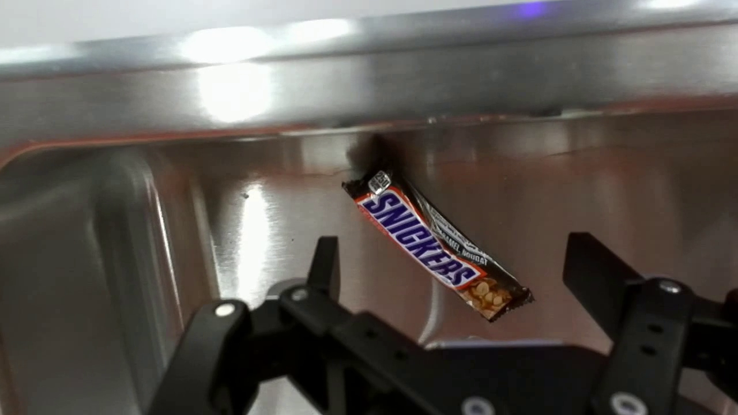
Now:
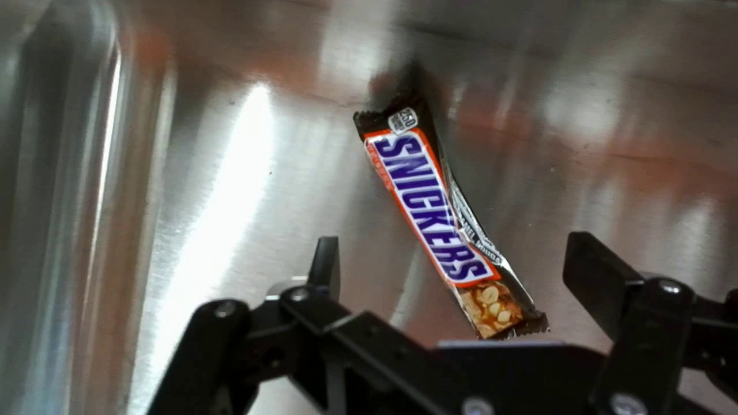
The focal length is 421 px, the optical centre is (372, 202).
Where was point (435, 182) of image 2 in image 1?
[417, 221]
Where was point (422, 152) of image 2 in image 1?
[400, 202]
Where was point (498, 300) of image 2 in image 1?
[489, 290]
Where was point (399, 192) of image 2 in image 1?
[393, 235]
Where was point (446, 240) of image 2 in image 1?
[438, 260]
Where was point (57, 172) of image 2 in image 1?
[141, 290]
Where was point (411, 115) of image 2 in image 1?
[384, 177]
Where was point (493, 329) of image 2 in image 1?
[493, 311]
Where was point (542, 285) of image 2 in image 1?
[522, 265]
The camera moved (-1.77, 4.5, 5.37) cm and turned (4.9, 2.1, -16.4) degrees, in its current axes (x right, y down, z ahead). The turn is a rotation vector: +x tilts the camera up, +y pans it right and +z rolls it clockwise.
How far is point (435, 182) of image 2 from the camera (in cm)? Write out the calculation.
In image 1: (417, 221)
Lens distortion: small
Corrected for the turn = (417, 221) rotated by (-4.9, -2.1, 16.4) degrees = (390, 267)
Parallax in y = 267 − 182 = 85 px
Pixels from centre = 267 − 202 = 65 px
Depth = (focal length × move down − pixels from centre × move ahead) ÷ parallax = (421 × 4.5 − 65 × 5.37) ÷ 85 = (1894.5 − 349.05) ÷ 85 = 1545.45 ÷ 85 = 18.2 cm
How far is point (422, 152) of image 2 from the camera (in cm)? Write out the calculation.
In image 1: (400, 202)
Lens distortion: small
Corrected for the turn = (400, 202) rotated by (-4.9, -2.1, 16.4) degrees = (379, 243)
Parallax in y = 243 − 152 = 91 px
Pixels from centre = 243 − 202 = 41 px
Depth = (focal length × move down − pixels from centre × move ahead) ÷ parallax = (421 × 4.5 − 41 × 5.37) ÷ 91 = (1894.5 − 220.17) ÷ 91 = 1674.33 ÷ 91 = 18.4 cm
